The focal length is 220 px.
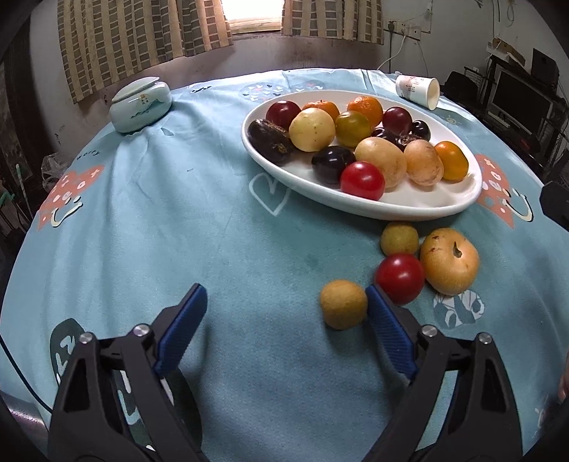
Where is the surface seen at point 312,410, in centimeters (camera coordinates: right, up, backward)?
(1.4, -9.2, -8.4)

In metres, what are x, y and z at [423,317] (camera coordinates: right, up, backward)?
(0.087, -0.055, -0.110)

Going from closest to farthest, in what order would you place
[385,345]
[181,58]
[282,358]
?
1. [385,345]
2. [282,358]
3. [181,58]

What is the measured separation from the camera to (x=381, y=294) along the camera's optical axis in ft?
0.32

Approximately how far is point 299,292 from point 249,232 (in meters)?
0.06

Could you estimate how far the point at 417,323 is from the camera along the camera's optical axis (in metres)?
0.07

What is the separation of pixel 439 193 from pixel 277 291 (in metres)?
0.17

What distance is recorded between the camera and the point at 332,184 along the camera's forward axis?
0.556ft

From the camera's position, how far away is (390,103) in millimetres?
258

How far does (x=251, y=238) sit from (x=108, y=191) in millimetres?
196

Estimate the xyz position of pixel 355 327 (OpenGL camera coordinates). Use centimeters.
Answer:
(4.0, -5.5, -11.2)

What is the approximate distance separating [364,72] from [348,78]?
96 mm

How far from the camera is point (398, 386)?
8.6cm

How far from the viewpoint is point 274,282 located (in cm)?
13.2

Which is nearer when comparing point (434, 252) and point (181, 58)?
point (434, 252)

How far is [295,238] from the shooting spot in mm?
151

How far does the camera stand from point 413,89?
0.32 metres

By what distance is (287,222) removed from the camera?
161 mm

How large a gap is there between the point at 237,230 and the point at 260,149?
0.229ft

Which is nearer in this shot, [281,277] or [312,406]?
[312,406]

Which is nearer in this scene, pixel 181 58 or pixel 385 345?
pixel 385 345

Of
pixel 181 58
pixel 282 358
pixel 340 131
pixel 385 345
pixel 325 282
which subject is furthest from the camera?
pixel 181 58

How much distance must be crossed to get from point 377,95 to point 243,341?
1.551ft
